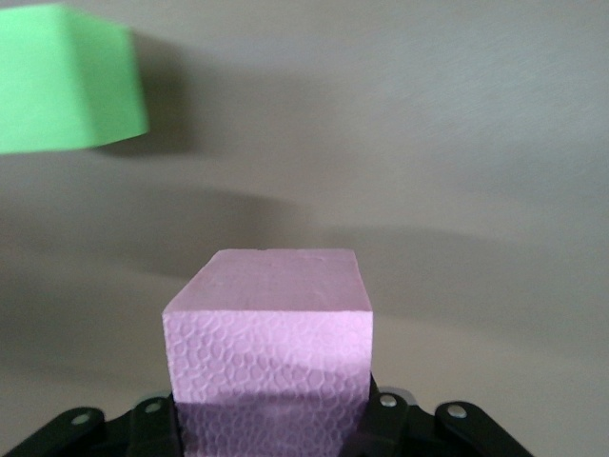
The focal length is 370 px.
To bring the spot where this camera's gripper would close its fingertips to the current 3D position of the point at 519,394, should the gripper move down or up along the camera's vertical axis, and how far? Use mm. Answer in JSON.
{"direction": "down", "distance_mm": 69}

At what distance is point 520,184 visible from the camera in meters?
0.23

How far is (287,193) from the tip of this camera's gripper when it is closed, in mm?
114

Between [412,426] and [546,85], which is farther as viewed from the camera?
[546,85]

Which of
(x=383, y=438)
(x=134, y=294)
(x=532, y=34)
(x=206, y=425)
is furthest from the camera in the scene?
(x=134, y=294)

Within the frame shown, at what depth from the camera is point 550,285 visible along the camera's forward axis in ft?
0.83

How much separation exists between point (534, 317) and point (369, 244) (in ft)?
0.43

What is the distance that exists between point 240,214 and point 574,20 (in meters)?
0.22

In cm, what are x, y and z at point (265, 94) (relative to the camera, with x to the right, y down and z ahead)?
(-2.5, -8.1, 22.1)

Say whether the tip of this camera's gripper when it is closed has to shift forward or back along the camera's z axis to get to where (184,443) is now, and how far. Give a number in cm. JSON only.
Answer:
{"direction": "back", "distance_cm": 5.0}

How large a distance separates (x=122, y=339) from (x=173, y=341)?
8.80 inches

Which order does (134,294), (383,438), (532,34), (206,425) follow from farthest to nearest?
(134,294), (532,34), (206,425), (383,438)

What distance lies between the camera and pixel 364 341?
0.337ft

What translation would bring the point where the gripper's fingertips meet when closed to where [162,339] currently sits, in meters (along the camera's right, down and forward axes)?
(-0.103, 0.026, 0.124)

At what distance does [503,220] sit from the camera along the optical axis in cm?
23.9

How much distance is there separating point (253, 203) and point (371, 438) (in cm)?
17.8

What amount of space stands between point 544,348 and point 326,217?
7.52 inches

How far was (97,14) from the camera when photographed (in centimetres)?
21.2

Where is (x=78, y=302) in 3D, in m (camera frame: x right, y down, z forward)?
(-0.175, 0.055, 0.280)

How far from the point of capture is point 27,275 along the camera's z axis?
27.5 centimetres

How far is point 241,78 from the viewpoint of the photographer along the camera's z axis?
0.718 feet

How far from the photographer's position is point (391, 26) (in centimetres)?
20.5

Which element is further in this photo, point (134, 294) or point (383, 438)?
point (134, 294)

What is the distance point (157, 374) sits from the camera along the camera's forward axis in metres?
0.30

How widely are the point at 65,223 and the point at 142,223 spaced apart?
5.7cm

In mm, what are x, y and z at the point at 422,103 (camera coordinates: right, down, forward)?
(69, -75, 217)
